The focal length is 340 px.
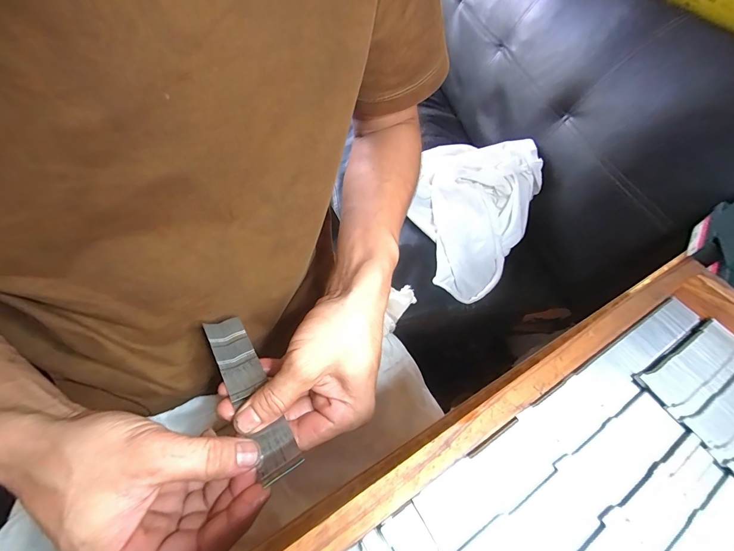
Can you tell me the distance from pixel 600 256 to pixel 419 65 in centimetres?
62.7

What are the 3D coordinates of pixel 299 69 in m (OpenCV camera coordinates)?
(-0.044, -0.135, 0.222)

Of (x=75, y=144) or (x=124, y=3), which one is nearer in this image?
(x=124, y=3)

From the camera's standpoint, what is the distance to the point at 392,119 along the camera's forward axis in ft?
1.153

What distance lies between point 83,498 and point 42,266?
163mm

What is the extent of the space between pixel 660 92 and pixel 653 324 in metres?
0.630

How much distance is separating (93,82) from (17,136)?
0.151ft

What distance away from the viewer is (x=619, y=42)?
0.714m

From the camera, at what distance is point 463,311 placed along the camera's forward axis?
0.715m

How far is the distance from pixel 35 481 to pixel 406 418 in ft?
1.169

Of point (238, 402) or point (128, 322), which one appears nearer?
point (238, 402)

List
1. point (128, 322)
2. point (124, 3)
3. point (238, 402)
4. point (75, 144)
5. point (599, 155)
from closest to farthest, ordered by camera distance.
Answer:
point (124, 3) → point (75, 144) → point (238, 402) → point (128, 322) → point (599, 155)

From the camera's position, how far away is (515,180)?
79.9 centimetres

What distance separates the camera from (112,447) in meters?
0.180

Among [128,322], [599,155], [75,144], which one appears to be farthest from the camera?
[599,155]

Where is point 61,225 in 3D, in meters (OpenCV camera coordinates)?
(-0.191, -0.032, 0.212)

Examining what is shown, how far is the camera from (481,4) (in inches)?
44.82

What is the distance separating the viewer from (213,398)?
13.37 inches

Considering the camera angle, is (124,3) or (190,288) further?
(190,288)

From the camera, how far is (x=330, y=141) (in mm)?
254

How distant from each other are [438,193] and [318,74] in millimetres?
623

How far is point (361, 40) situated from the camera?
0.226 m

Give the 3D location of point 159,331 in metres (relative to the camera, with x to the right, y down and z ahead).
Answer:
(-0.183, 0.050, 0.298)
